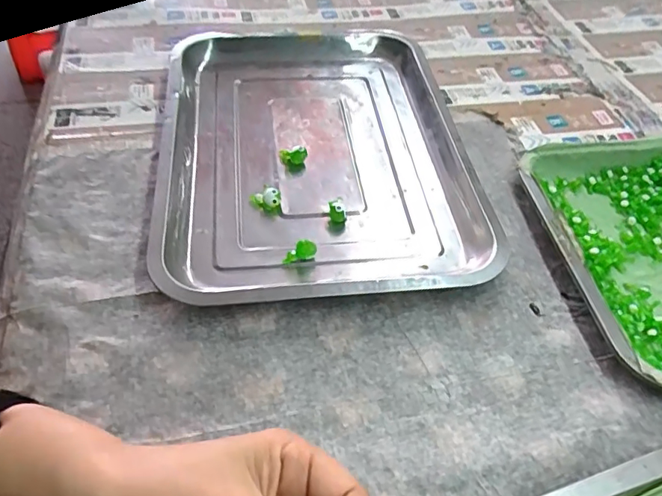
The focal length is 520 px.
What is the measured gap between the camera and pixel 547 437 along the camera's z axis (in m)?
0.32

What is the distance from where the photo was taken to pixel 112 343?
335mm

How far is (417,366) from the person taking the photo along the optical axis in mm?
343

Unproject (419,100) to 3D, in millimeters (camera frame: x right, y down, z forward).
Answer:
(88, -147, 513)

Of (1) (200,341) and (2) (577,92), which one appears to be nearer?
(1) (200,341)

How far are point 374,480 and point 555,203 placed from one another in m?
0.28

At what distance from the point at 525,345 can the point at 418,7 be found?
1.582ft

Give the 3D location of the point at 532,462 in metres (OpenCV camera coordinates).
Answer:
(0.119, 0.126, 0.304)

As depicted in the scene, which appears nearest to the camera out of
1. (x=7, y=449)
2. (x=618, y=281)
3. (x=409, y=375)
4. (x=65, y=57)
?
(x=7, y=449)

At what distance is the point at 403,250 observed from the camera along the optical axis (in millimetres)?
404

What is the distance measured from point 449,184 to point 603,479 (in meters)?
0.25

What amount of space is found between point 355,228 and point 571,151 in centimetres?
22.1

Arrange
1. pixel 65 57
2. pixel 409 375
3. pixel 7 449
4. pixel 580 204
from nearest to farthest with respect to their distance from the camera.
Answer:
pixel 7 449, pixel 409 375, pixel 580 204, pixel 65 57

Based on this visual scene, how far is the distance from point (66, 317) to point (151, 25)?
42.0 centimetres

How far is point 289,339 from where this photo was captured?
0.35m

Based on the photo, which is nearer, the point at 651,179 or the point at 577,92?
the point at 651,179

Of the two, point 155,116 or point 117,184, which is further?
point 155,116

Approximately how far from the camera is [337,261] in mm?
394

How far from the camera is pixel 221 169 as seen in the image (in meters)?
0.46

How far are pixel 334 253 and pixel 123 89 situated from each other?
29.2 cm

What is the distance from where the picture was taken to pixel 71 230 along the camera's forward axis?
395 mm

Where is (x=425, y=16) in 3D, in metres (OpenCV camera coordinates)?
(0.119, -0.292, 0.651)

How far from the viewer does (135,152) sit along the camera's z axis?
0.46m
